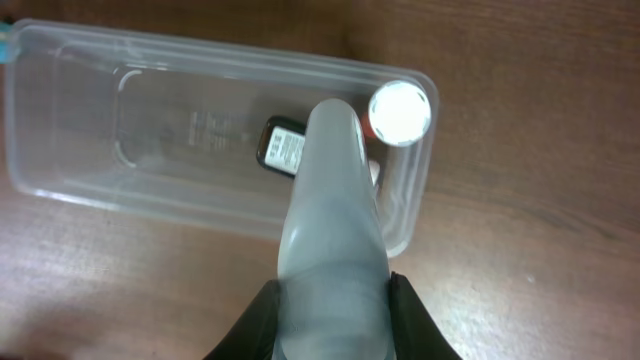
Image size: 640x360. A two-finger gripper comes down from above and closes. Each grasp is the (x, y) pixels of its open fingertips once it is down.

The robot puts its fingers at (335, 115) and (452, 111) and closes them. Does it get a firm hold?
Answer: Yes

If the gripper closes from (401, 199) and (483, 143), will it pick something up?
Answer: No

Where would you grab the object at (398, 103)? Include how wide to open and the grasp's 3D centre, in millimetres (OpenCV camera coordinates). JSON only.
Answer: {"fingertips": [[380, 72], [404, 158]], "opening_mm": 59, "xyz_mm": [50, -41, 213]}

